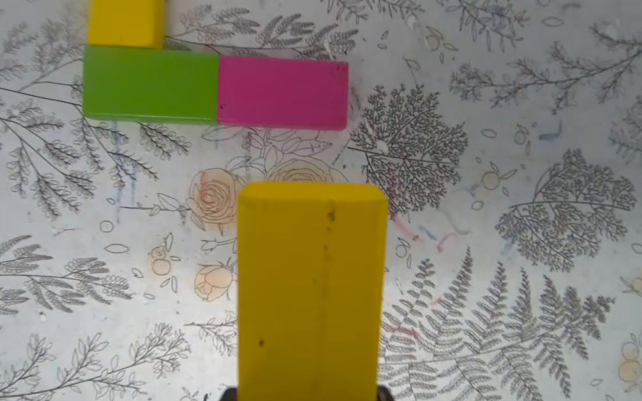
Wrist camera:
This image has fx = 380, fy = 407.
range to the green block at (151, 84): 168mm
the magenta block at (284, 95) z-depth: 174mm
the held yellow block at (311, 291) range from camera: 75mm
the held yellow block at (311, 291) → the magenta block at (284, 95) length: 118mm
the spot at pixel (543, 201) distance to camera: 204mm
